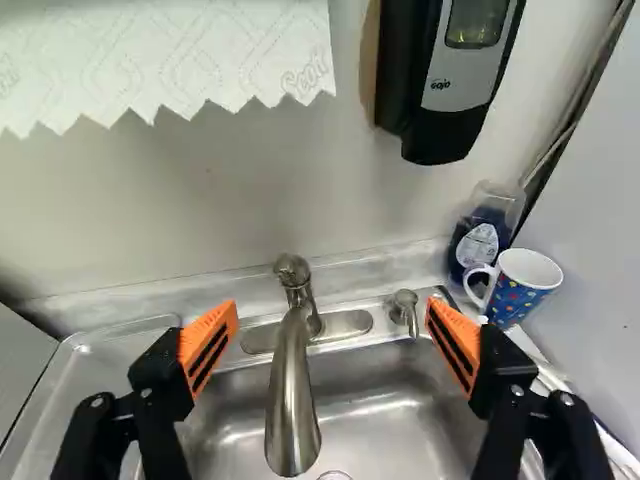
(1) Depth-wise, which is further back, the blue patterned mug at <520, 285> or the spot at pixel <173, 35>?
Solution: The blue patterned mug at <520, 285>
(2) Depth-wise, which is further back, the steel spout at <291, 401> or the dark bottle at <485, 235>?
Solution: The dark bottle
(3) Depth-wise, which is further back, the spot at pixel <109, 240> or the spot at pixel <514, 54>?
Solution: The spot at pixel <109, 240>
(4) Depth-wise, which is further back, the spot at pixel <429, 34> or the spot at pixel <403, 212>?
Solution: The spot at pixel <403, 212>
(5) Depth-wise, which is further back, the spot at pixel <410, 300> or the spot at pixel <430, 95>?
Solution: The spot at pixel <410, 300>
(6) Distance between the dark bottle at <485, 235> and the blue patterned mug at <520, 285> please
Roughly is fine.
Solution: Approximately 10 cm
